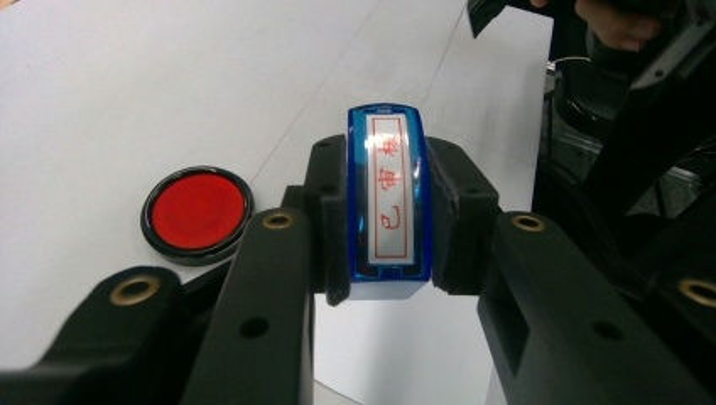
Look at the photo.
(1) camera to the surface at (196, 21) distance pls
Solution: approximately 35.9 cm
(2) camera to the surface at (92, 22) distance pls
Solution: approximately 33.8 cm
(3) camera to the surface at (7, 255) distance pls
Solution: approximately 21.4 cm
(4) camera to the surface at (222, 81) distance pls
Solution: approximately 31.6 cm
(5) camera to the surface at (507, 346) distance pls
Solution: approximately 7.3 cm
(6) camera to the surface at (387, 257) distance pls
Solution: approximately 10.0 cm
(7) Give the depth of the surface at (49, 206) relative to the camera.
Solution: approximately 23.4 cm
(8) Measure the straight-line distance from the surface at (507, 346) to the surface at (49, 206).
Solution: approximately 28.0 cm
